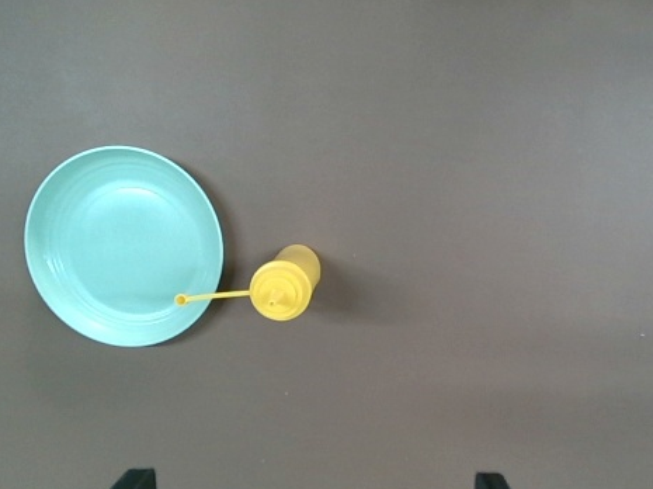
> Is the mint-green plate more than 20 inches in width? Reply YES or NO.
NO
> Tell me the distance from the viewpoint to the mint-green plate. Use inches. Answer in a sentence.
In this image, the depth of the mint-green plate is roughly 21.8 inches.
